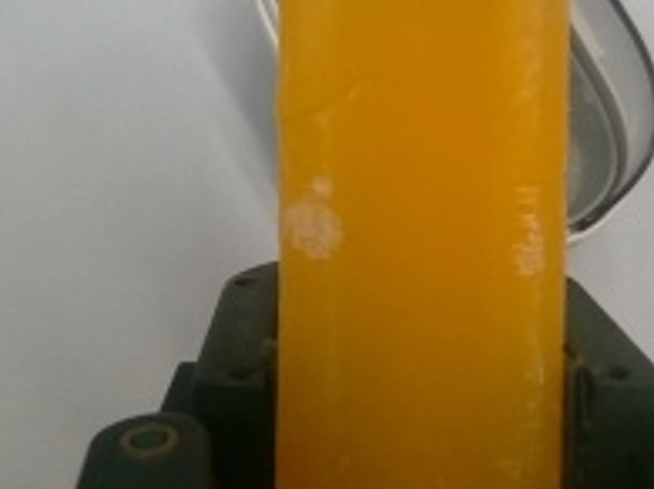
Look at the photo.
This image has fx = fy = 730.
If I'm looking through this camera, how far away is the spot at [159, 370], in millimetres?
Roughly 231 mm

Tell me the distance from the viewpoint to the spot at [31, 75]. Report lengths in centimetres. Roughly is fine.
Roughly 25 cm

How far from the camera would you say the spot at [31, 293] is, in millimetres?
Roughly 236 mm

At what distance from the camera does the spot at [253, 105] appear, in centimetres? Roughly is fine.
Roughly 25 cm

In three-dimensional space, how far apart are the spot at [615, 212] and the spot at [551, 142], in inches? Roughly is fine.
Roughly 7 in

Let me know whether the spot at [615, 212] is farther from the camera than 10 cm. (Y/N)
Y

